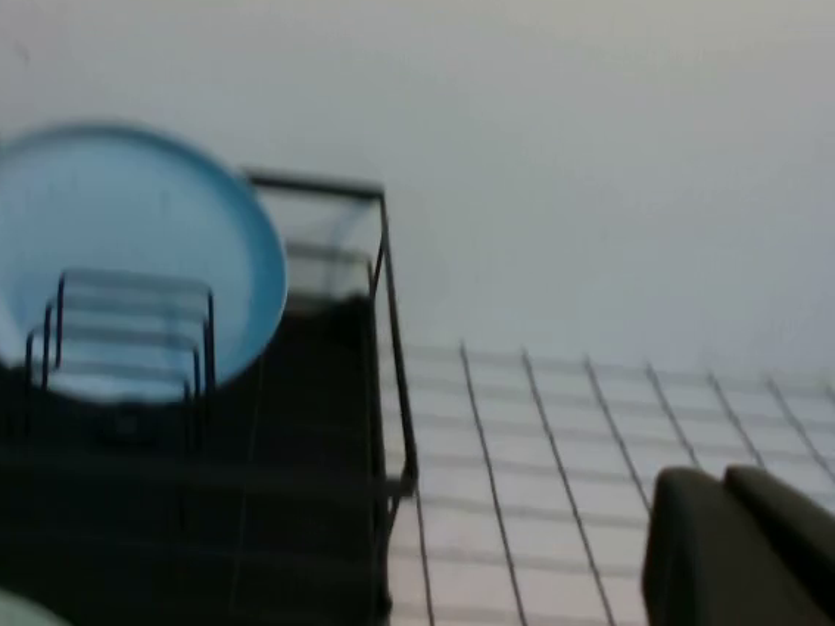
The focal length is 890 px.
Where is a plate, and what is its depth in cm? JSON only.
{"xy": [120, 206], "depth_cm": 53.4}
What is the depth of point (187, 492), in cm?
48.5
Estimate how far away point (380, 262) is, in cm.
64.3
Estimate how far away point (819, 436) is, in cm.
65.3
